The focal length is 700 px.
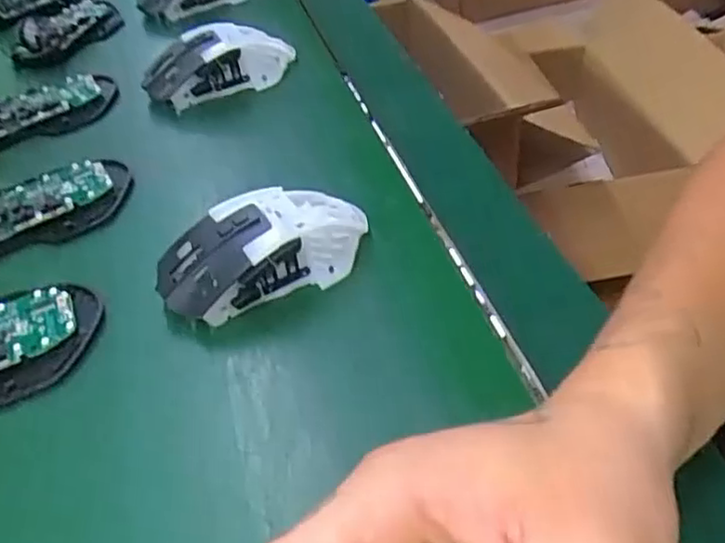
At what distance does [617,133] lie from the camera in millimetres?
1746

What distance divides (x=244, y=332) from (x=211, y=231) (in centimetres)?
5.4

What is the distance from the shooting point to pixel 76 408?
32.8 cm

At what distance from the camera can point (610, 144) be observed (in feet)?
5.74

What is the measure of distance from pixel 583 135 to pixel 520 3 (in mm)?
844

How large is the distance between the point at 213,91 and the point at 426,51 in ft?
2.92

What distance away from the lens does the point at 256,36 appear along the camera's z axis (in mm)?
513

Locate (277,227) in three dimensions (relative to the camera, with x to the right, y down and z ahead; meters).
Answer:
(-0.043, -0.022, 0.349)

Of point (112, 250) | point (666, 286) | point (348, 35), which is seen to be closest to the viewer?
point (666, 286)

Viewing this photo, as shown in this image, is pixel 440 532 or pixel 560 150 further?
pixel 560 150

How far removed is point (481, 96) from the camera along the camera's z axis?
57.04 inches

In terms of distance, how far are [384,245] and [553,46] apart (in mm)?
1443

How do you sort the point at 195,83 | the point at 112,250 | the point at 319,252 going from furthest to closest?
the point at 195,83, the point at 112,250, the point at 319,252

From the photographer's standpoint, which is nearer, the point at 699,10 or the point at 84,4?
the point at 84,4

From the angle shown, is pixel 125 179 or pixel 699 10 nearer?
pixel 125 179

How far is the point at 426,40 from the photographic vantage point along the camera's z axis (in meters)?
1.29

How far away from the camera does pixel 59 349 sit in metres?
0.34

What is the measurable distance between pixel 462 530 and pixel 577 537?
1.14 inches

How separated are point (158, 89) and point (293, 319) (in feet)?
0.78

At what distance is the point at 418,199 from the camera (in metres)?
0.41

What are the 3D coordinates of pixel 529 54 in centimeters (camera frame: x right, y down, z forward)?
(38.1, -49.5, 158.7)

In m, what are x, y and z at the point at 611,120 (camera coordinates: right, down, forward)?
(0.618, -0.376, 1.729)

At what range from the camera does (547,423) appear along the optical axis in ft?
0.62
